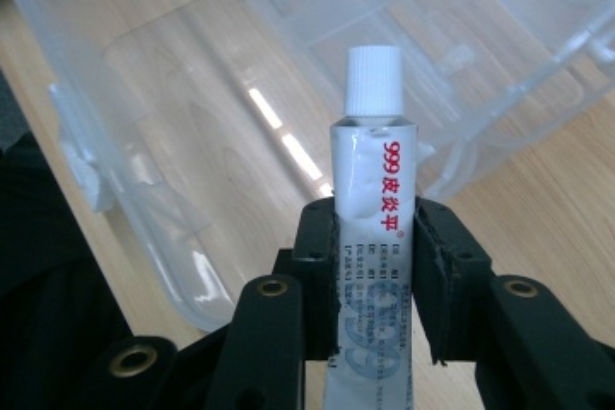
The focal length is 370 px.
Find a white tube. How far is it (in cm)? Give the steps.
Position in the image: (371, 222)
Opposite edges: (339, 227), (413, 228)
Apparent size = √((413 − 339)² + (228 − 227)²) = 74 px
True size ≈ 1.9 cm
Depth = focal length × true size / apparent size = 370 × 1.9 / 74 = 9.5 cm
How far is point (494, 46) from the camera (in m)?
0.358
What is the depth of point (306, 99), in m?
0.334
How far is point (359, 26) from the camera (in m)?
0.361
